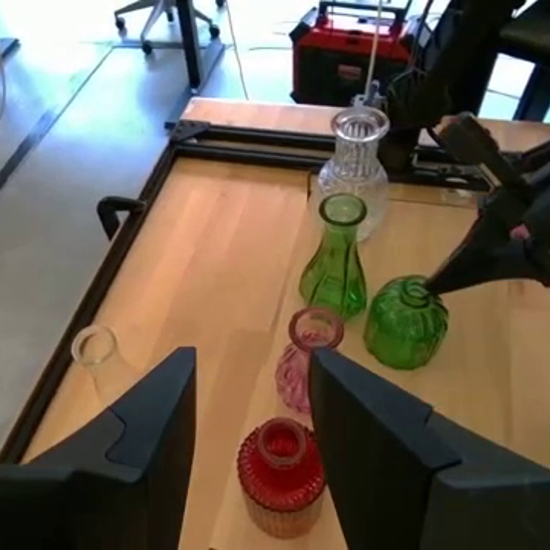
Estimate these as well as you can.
- Advance the TCP 30 cm along its approach direction: would it remain short of the ribbed red vase at (280, 463)? (Y/N)
- N.
- If the end effector travels 40 cm straight along where it's pointed, does it stop short of the pink translucent bottle-shaped vase at (313, 326)? (Y/N)
- N.
- Which way, up or down in its own camera frame, should the end effector shift to point directly at the ribbed red vase at (280, 463)? Answer in a sentence.
- From the wrist cam's viewpoint, getting the tool on the ribbed red vase at (280, 463) means going down.
- What is the lateral distance, with direction, from the gripper tips to the ribbed red vase at (280, 463)? Answer in a sentence.
- Measured left/right from the fingertips, the ribbed red vase at (280, 463) sits 3.4 cm to the right.
- Tell me whether the pink translucent bottle-shaped vase at (313, 326) is left or right of the end effector. Answer in a sentence.
- To center on the pink translucent bottle-shaped vase at (313, 326), the arm must translate right.
